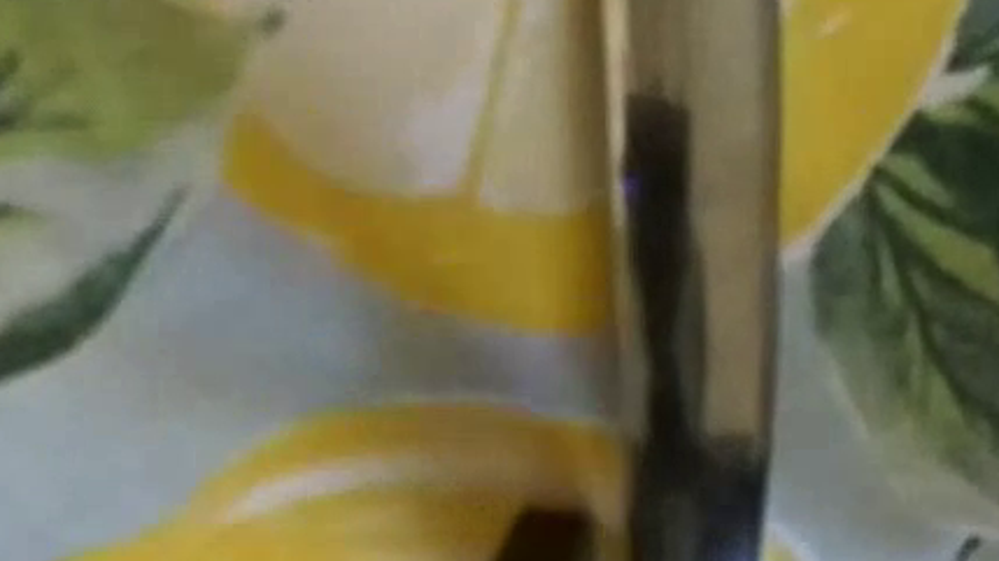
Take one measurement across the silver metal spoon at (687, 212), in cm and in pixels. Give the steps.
Actual size ≈ 1.6 cm
Opposite edges: (612, 211), (778, 214)
Size in the image = sqrt((778 - 612)^2 + (214 - 211)^2) = 166 px
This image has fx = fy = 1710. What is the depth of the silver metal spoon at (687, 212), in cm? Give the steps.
Distance from the camera = focal length * actual size / size in the image = 1710 * 1.6 / 166 = 16.5 cm
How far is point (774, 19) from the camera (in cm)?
15.5
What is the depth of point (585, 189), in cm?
15.5
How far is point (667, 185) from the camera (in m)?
0.16
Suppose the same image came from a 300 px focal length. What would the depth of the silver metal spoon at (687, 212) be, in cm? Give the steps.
Distance from the camera = focal length * actual size / size in the image = 300 * 1.6 / 166 = 2.9 cm
